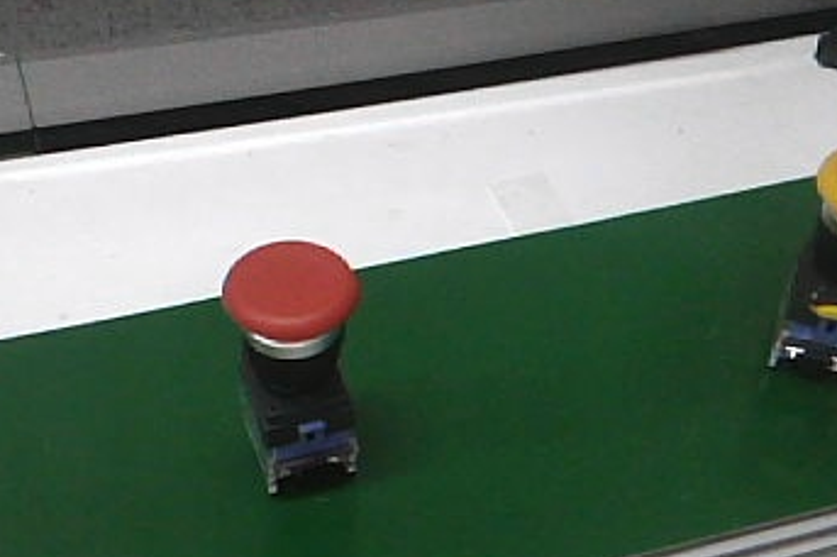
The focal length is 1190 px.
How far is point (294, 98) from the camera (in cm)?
61.2
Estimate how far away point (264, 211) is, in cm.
56.5
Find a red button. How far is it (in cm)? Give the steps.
Location: (296, 289)
Edge pixels: (223, 290), (359, 290)
Size in the image = 359 − 223 = 136 px
Actual size ≈ 3.7 cm
Depth = focal length × actual size / size in the image = 1190 × 3.7 / 136 = 32.4 cm
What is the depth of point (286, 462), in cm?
35.8
